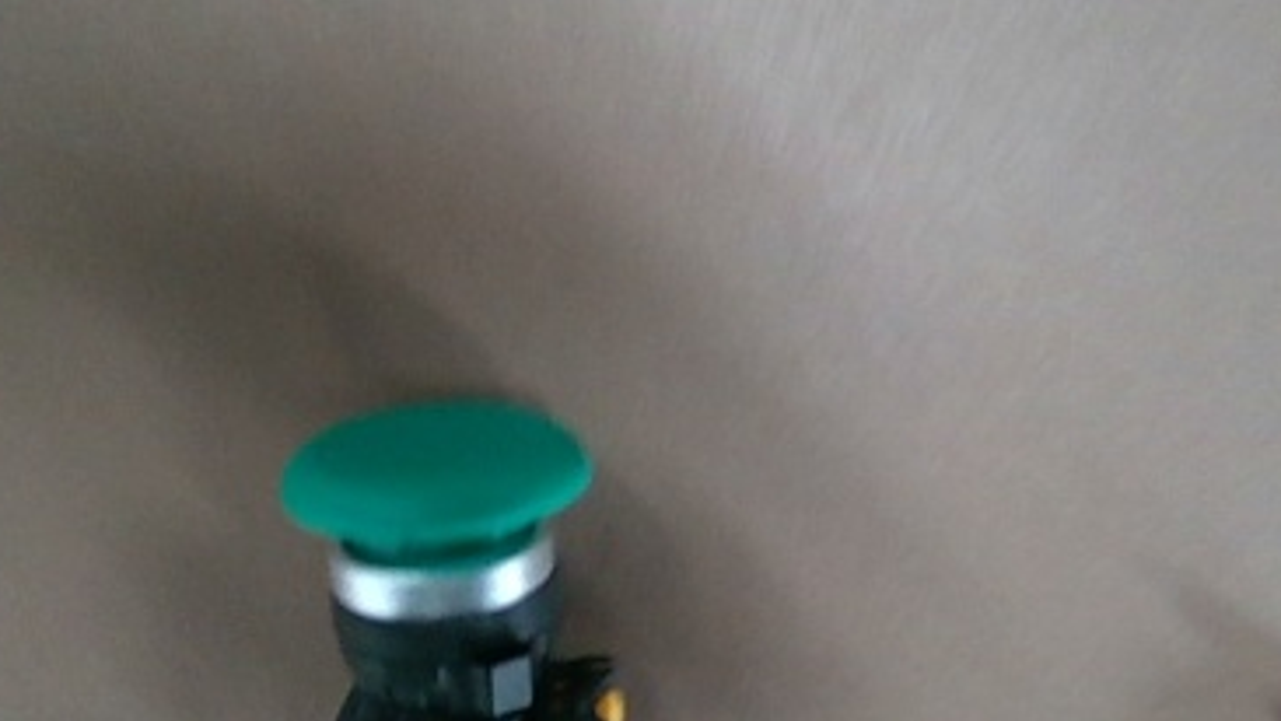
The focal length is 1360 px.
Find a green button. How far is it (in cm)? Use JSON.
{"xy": [428, 484], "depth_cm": 16.6}
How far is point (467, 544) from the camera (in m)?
0.168
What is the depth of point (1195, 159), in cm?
18.3
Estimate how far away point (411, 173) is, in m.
0.178
